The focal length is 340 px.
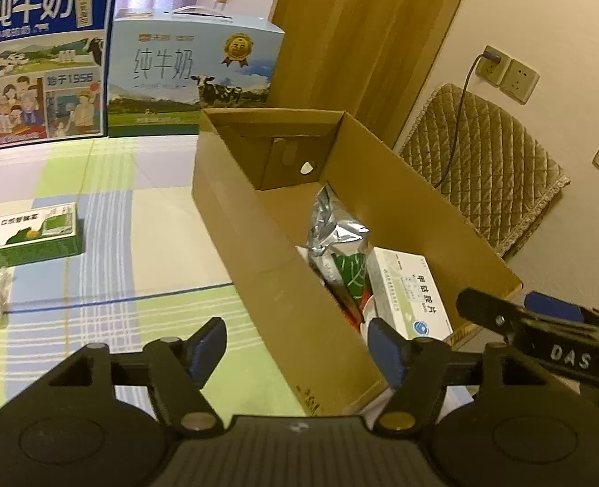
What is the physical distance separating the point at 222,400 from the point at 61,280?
0.684ft

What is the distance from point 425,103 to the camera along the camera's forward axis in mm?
870

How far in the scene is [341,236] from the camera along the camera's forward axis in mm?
376

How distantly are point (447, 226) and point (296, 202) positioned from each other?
220 mm

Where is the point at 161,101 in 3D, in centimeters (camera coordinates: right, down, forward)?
(-22.1, -22.6, 47.7)

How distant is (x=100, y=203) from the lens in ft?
1.249

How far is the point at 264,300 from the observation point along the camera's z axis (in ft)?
0.970

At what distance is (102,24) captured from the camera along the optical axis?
346 mm

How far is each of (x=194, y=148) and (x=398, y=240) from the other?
34.8 centimetres

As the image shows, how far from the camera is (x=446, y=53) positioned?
30.39 inches

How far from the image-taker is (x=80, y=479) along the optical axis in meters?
0.037

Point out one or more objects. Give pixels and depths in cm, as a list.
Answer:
- tall dark-blue cardboard milk carton (46,57): 33.3 cm
- pale-blue carry-handle milk box (194,72): 46.4 cm

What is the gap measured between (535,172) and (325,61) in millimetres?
524

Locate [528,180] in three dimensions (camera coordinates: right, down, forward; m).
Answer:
(0.484, -0.133, 0.593)

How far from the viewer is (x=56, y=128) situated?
0.421 metres

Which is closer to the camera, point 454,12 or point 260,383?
point 260,383

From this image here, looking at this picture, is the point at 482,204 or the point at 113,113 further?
the point at 482,204

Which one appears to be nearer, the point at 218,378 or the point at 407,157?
the point at 218,378
